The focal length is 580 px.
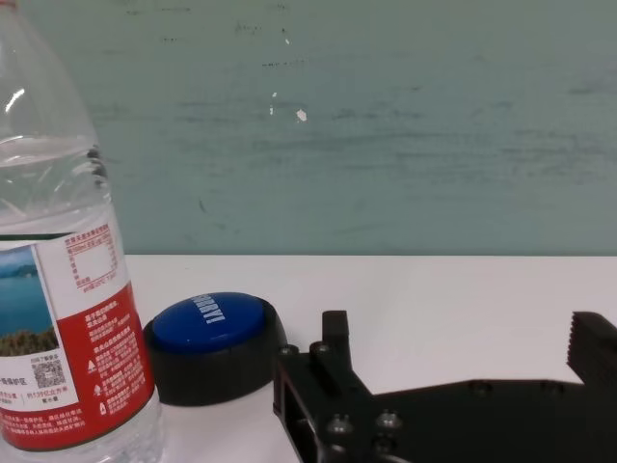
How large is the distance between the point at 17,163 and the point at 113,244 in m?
0.05

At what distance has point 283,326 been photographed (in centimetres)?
39.9

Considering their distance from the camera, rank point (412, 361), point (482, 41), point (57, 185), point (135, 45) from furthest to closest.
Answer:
point (135, 45), point (482, 41), point (412, 361), point (57, 185)

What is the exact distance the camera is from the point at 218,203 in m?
0.53

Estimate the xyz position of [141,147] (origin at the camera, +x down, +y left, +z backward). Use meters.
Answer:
(-0.084, 0.161, -0.535)

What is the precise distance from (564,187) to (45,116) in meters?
0.37

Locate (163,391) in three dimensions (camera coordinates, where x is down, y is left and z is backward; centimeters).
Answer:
(8.3, 8.4, -31.9)

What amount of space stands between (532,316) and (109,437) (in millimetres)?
265

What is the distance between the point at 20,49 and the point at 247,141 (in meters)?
0.30

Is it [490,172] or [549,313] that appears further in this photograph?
[490,172]

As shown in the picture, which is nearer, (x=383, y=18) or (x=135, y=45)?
(x=383, y=18)

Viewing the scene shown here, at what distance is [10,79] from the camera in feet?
0.67

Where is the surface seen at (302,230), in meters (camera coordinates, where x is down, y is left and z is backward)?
(-0.008, 0.013, -0.521)

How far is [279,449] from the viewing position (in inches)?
10.90

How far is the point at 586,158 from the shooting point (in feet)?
1.44

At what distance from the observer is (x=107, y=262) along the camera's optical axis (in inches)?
9.07

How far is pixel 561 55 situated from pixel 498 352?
22.3 centimetres

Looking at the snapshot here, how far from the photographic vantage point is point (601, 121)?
42.9 cm

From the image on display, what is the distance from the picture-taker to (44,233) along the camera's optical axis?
210mm

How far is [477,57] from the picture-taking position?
434 millimetres

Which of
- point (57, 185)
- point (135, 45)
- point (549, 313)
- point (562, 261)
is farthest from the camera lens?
point (135, 45)

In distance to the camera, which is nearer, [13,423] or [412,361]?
[13,423]

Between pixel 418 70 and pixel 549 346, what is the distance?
0.740 ft
